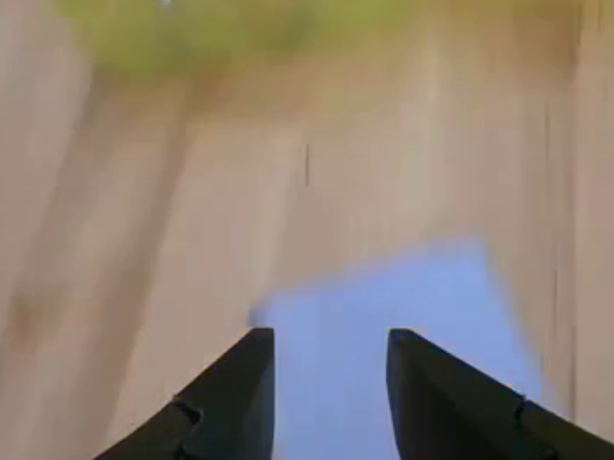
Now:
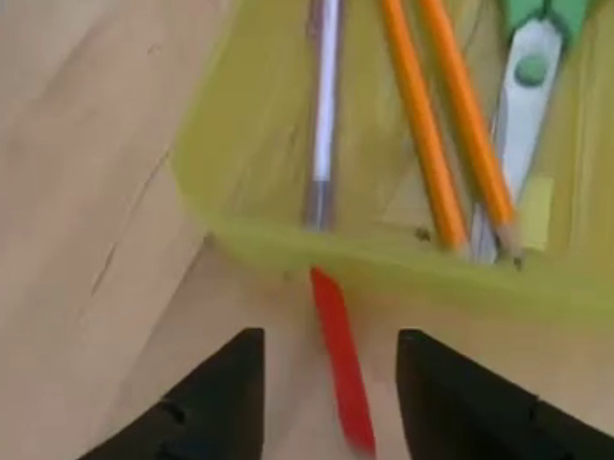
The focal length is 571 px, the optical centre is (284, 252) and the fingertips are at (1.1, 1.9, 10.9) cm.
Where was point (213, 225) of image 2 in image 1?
[98, 49]
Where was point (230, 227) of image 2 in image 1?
[111, 35]
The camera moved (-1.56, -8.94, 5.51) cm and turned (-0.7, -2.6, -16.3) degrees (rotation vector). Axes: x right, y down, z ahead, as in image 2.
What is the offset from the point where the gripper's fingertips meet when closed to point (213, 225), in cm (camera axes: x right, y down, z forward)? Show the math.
Same point in image 1: (98, 49)
Lens distortion: small
Corrected for the turn = (98, 49) rotated by (0.7, 2.6, 16.3) degrees = (190, 3)
Disparity in y = 3 - 225 = -222 px
Pixels from centre = 3 - 252 = -249 px
Depth = (focal length · move down - pixels from centre · move ahead) / disparity = (571 · (-8.94) - (-249) · 5.51) / (-222) = (-5104.74 - (-1371.99)) / (-222) = -3732.75 / (-222) = 16.8 cm
Right of the camera = (x - centre x) · depth / focal length = (213 - 284) · 16.8 / 571 = -2.1 cm
Down from the camera = (y - centre y) · depth / focal length = (225 - 252) · 16.8 / 571 = -0.8 cm
From the fingertips = (right, down, depth) - fingertips = (-2.1, -0.8, 16.8) - (1.1, 1.9, 10.9) = (-3.2, -2.7, 5.9) cm
Between the fingers? no
